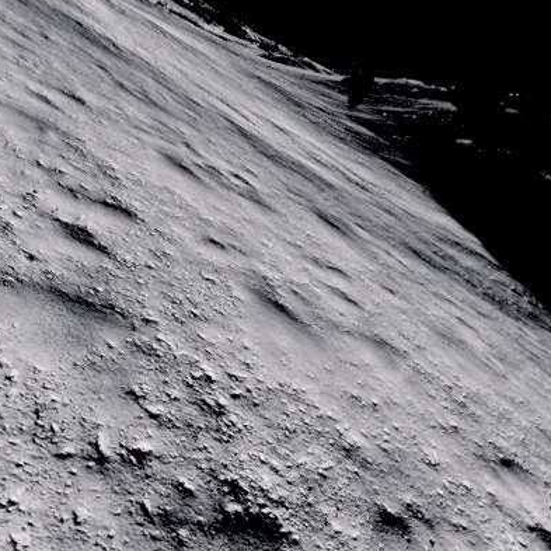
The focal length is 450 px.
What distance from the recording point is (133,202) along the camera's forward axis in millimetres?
6075

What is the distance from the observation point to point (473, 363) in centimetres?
795

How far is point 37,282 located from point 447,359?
625 cm

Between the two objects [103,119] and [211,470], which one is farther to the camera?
[103,119]

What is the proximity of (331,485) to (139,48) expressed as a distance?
62.4 ft

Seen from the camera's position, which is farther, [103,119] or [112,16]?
[112,16]

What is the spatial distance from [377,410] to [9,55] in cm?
894

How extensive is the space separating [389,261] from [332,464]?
7857 mm

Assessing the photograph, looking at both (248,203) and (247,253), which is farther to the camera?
(248,203)

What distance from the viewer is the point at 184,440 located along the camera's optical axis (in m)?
3.22

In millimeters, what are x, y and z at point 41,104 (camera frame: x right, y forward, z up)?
(-3711, 7244, 2717)

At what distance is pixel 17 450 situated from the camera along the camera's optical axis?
2557 mm

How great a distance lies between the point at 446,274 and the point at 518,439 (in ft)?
26.2

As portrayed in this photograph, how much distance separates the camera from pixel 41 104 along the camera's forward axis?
7244 mm

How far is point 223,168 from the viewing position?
394 inches

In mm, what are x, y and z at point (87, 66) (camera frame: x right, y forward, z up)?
(-4578, 11132, 5105)

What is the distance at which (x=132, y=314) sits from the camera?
13.4ft

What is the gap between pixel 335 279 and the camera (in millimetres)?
7823

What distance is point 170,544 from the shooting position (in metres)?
2.56

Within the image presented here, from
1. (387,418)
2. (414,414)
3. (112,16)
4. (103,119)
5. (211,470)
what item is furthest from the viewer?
(112,16)

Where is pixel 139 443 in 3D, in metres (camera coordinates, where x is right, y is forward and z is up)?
(-0.91, 3.01, -1.13)

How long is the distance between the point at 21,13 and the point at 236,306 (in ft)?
37.9

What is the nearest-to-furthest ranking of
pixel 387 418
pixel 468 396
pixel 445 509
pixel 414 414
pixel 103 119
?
pixel 445 509
pixel 387 418
pixel 414 414
pixel 468 396
pixel 103 119
